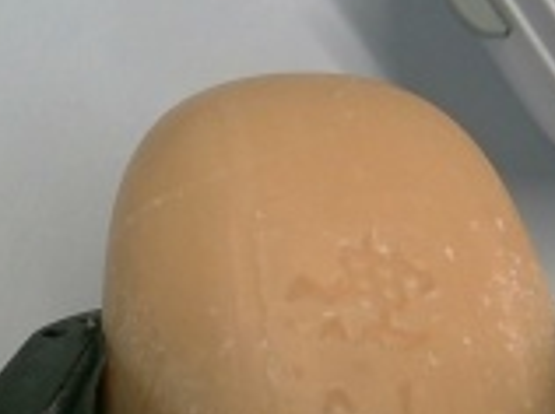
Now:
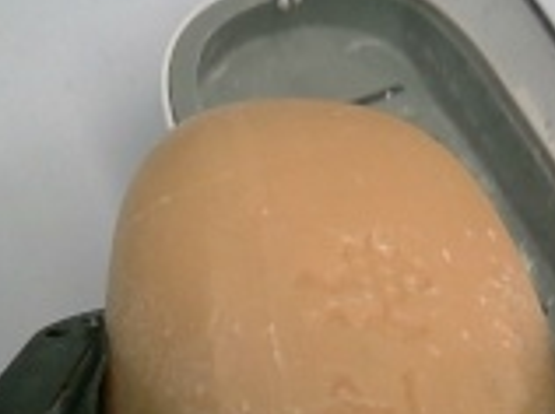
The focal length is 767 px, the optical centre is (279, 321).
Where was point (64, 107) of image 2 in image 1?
out of view
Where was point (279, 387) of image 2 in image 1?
moved
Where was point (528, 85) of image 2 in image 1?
out of view
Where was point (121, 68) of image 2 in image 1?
out of view
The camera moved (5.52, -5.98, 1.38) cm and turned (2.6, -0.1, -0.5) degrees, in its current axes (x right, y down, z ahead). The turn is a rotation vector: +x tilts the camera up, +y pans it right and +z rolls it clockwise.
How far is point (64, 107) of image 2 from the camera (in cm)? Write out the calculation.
In image 1: out of view, so can't triangulate
Depth by eye ≈ 21.0 cm
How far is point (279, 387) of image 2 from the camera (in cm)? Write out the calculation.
In image 1: it moved, so can't triangulate
Depth by eye ≈ 6.8 cm
